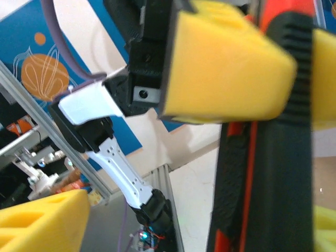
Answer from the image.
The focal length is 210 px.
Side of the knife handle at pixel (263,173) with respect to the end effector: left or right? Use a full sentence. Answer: Relative to my fingers, the knife handle at pixel (263,173) is on my right.
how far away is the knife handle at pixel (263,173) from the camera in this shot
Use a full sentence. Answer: The estimated depth of the knife handle at pixel (263,173) from the camera is 5 centimetres.
